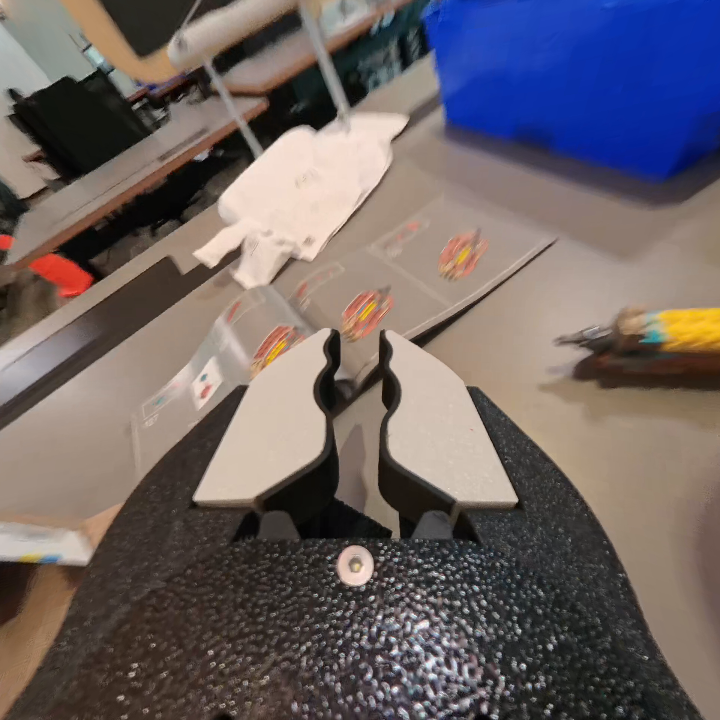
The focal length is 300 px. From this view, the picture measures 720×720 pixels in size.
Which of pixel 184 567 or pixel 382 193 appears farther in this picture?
pixel 382 193

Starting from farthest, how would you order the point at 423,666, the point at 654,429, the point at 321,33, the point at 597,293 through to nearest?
the point at 321,33 > the point at 597,293 > the point at 654,429 > the point at 423,666

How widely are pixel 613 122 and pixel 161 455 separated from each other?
1.380 feet

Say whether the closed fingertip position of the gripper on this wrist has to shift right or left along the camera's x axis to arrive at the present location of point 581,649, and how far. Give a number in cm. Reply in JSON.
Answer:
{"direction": "right", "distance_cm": 3.1}

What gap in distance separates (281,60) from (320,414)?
6.508 feet

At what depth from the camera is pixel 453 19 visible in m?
0.285

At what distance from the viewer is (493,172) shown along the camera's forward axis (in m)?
0.299

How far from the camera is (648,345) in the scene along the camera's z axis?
13.9cm

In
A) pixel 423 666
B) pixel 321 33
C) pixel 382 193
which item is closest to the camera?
pixel 423 666

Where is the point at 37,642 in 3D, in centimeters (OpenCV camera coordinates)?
(-18.7, 16.4, 17.6)

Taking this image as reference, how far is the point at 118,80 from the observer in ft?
10.670

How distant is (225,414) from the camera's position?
3.25 inches

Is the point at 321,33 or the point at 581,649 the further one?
the point at 321,33

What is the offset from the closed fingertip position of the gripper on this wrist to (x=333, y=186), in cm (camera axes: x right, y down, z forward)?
(-2.9, -18.6, 20.1)

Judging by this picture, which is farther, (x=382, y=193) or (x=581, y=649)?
(x=382, y=193)

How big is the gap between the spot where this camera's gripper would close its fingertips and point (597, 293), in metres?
0.165

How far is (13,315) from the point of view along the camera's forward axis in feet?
9.061

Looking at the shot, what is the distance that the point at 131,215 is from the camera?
53.54 inches

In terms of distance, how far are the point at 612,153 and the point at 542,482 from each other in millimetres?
306

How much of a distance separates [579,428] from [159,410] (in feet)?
0.983

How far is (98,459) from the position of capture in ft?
0.812

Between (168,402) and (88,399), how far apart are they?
0.114m

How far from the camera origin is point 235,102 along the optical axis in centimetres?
145.4

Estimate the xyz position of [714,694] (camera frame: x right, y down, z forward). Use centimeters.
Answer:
(11.9, 11.2, 10.1)

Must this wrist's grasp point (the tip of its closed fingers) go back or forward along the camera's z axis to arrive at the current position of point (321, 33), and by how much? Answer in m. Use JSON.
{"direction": "forward", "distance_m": 1.297}

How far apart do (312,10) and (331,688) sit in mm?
605

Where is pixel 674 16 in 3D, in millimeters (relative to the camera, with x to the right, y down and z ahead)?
(176, -192, 169)
